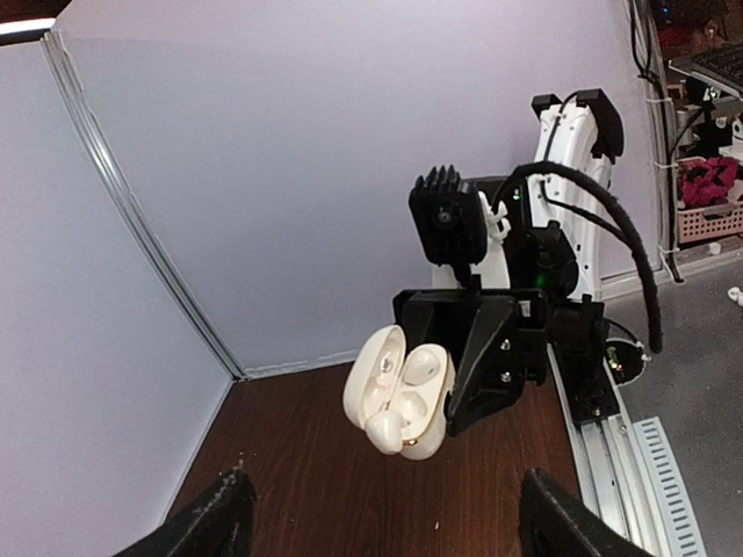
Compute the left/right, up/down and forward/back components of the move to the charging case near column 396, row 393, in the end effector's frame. 0.5 cm right, 2.4 cm down and 7.2 cm forward
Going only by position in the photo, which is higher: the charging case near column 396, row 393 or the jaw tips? the charging case near column 396, row 393
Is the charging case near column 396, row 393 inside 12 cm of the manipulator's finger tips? yes
